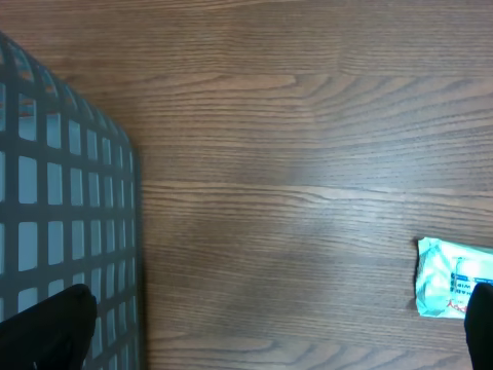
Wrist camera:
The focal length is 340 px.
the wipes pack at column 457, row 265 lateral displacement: Right: 18 centimeters.
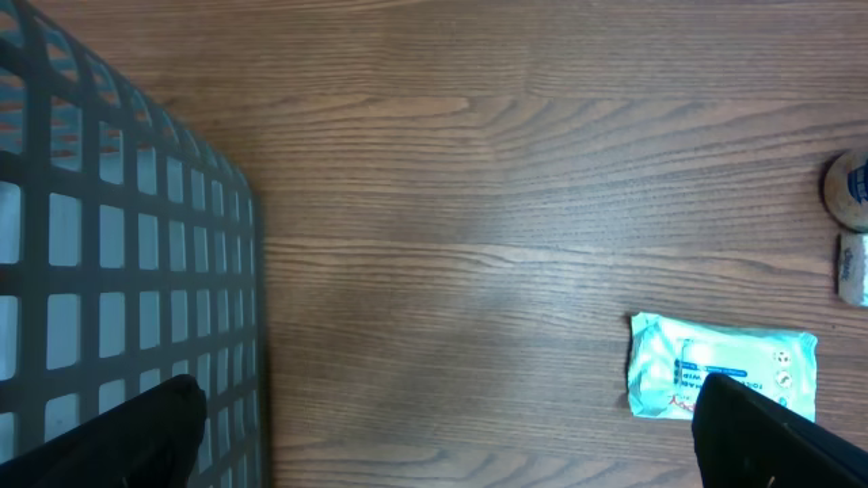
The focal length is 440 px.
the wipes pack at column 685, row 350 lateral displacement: Right: 18 centimeters.
